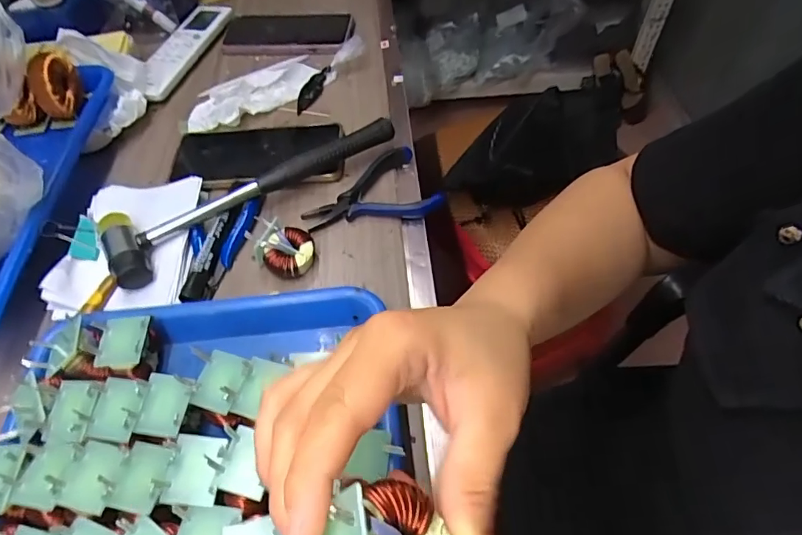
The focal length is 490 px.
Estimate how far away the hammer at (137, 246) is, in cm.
43.4
